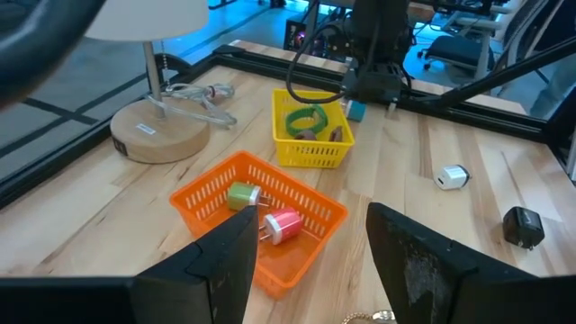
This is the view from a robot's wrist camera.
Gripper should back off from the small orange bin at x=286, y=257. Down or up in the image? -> up
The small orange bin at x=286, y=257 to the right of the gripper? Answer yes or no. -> no
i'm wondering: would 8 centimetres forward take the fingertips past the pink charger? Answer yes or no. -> no
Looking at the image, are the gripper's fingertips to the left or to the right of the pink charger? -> right
